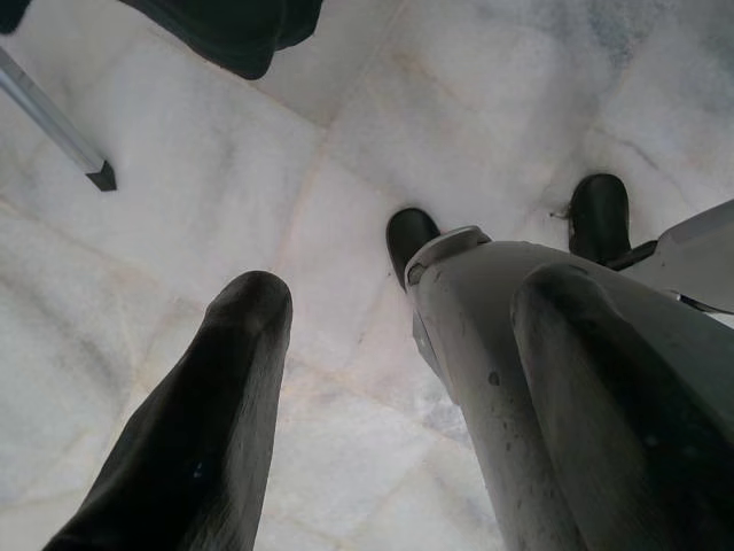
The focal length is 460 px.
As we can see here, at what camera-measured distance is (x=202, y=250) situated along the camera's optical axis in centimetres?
58.4

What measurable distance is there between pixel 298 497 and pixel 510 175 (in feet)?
1.72

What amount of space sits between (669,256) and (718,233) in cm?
5.1

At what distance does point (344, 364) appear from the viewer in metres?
0.61

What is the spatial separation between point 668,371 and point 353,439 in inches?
23.78

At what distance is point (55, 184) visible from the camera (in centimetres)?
56.8

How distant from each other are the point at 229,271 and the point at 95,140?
0.23 meters

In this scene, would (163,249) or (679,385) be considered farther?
(163,249)

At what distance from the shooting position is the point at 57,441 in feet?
2.11

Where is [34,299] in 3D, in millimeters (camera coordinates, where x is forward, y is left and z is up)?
(604, 448, -32)

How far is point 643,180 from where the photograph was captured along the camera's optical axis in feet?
1.84

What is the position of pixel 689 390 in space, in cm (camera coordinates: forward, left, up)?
(6.3, -4.4, -1.6)

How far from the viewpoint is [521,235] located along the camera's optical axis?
576 mm

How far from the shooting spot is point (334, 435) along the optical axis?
2.061 ft

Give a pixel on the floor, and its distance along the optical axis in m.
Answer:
(343, 172), 0.564 m

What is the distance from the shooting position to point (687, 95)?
54.1cm
